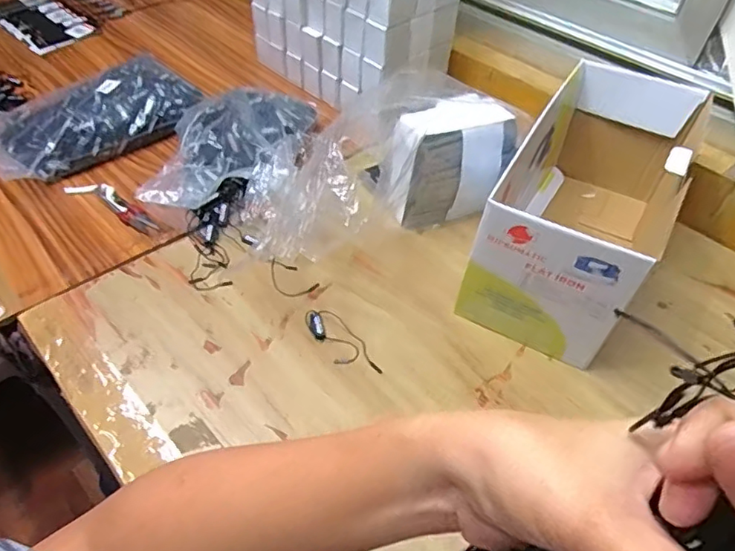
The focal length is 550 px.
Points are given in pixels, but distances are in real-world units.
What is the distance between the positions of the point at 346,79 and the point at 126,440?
528mm

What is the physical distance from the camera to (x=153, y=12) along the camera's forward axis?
1025 millimetres

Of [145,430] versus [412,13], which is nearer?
[145,430]

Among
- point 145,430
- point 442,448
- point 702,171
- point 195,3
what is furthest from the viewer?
point 195,3

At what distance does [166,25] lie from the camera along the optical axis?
3.290 ft

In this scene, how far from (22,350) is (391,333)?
0.356 metres

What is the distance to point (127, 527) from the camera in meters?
0.243

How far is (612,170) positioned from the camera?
660 millimetres

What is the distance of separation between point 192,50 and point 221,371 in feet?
2.341

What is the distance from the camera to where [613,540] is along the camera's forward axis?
0.499 ft

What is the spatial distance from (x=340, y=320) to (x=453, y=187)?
19.1cm

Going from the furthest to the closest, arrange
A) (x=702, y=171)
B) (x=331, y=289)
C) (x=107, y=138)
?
1. (x=107, y=138)
2. (x=702, y=171)
3. (x=331, y=289)

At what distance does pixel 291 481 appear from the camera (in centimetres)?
22.5

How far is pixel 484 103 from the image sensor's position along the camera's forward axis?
58.5cm

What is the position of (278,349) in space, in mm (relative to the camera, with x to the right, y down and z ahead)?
(-80, 66, 484)

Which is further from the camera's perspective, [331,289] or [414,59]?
[414,59]

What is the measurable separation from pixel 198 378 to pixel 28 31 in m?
0.815

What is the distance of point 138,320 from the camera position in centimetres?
48.5

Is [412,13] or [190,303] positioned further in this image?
[412,13]

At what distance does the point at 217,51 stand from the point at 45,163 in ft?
1.510

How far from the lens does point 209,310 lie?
0.509 metres

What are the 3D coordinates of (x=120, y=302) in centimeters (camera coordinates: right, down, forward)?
(-23.0, 2.5, 49.7)

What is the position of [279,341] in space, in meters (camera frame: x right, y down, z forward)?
(-0.080, 0.060, 0.490)
